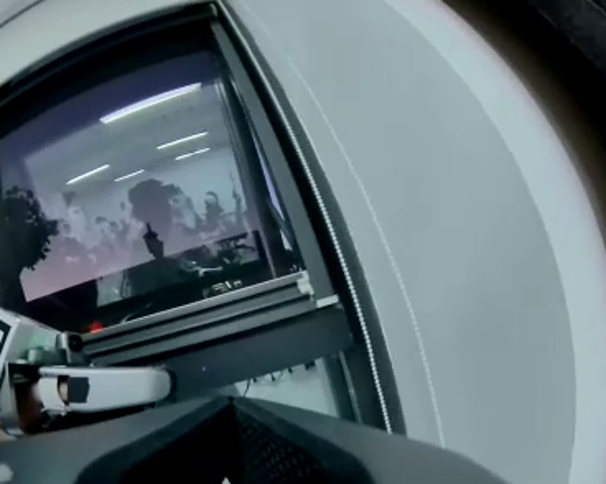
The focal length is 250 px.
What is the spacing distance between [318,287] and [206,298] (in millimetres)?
169

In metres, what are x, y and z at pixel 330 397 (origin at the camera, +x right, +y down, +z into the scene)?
(0.081, 0.366, 0.538)

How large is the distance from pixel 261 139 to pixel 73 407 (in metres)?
0.444

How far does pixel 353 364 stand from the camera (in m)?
0.390

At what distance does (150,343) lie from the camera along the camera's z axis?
11.64 inches

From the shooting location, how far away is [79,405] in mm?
101

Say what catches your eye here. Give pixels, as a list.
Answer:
- window (132, 208)

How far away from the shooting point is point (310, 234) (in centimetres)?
38.6

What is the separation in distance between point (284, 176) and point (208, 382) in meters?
0.343

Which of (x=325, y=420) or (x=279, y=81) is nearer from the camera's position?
(x=325, y=420)

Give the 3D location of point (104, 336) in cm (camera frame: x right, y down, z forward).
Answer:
(-30.2, 14.3, 28.5)

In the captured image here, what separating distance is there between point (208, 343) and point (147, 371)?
0.648 feet

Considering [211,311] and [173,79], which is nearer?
[211,311]

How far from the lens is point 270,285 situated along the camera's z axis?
0.361 meters

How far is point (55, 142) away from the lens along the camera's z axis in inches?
15.42

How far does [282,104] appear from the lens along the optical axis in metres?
0.423

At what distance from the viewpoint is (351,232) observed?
0.364 metres

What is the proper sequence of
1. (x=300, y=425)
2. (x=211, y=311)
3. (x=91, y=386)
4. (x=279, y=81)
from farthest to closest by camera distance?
(x=279, y=81) > (x=211, y=311) > (x=91, y=386) > (x=300, y=425)
